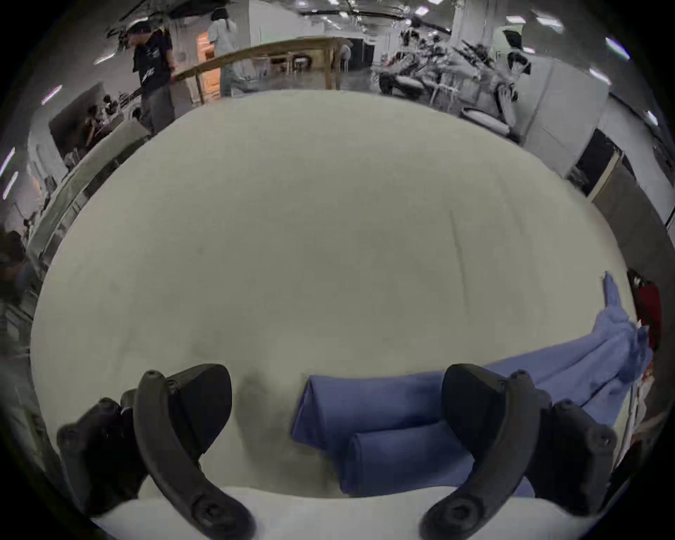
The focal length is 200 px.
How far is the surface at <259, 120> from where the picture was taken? roughly 31.0 cm
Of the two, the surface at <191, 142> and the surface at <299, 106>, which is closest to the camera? the surface at <191, 142>
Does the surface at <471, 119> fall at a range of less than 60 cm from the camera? nope
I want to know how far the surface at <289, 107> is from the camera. roughly 34.9 cm
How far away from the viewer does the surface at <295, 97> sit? roughly 40.3 cm
